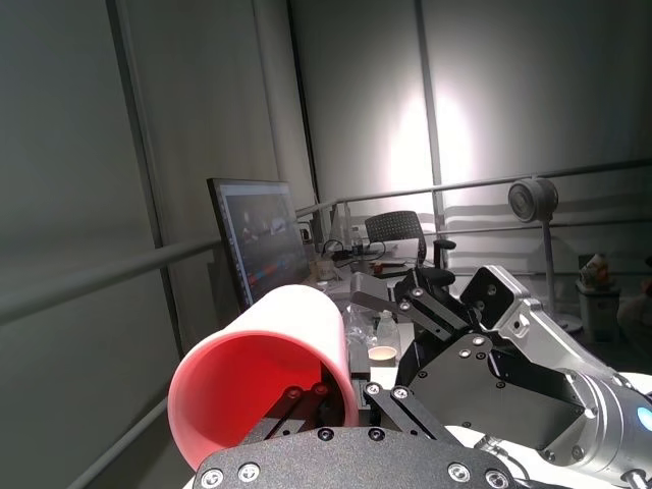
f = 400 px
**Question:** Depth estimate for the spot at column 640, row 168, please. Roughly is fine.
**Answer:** 2.5 m

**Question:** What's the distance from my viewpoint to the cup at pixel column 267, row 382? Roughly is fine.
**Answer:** 0.2 m

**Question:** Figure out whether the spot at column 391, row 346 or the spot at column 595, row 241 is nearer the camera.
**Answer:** The spot at column 391, row 346

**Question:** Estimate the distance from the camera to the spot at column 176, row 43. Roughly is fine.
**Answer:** 1.5 m

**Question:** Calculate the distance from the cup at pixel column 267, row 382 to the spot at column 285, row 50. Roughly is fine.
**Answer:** 3.1 m

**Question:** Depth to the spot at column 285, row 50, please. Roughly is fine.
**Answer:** 2.9 m

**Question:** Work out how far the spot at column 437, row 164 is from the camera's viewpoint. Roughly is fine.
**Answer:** 2.9 m

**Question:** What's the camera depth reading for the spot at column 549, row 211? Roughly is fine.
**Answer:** 2.4 m

